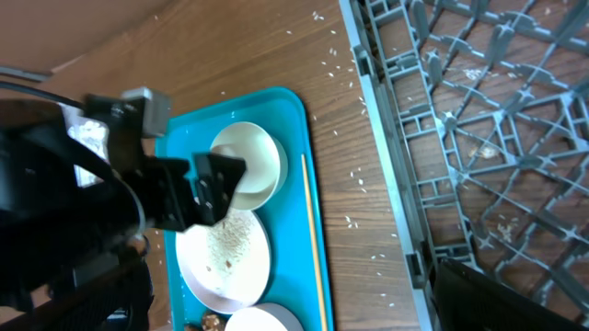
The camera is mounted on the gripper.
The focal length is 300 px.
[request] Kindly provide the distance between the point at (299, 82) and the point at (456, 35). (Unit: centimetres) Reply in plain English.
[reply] Going straight from the point at (299, 82) to the point at (456, 35) covers 19.2 centimetres.
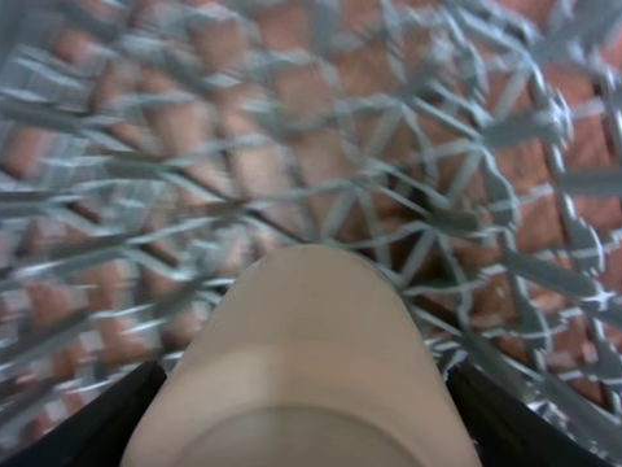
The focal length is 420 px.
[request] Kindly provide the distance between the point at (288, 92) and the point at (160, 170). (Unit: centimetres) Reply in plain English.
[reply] Going straight from the point at (288, 92) to the point at (160, 170) covers 8.9 centimetres.
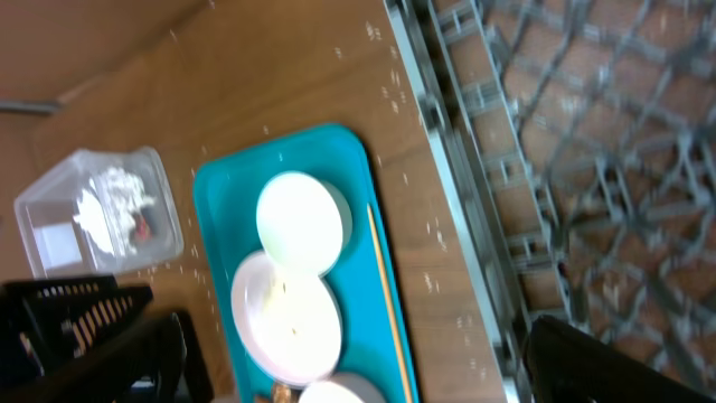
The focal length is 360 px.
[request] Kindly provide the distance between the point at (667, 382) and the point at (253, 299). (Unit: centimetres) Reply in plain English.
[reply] Going straight from the point at (667, 382) to the point at (253, 299) covers 51.4 centimetres.
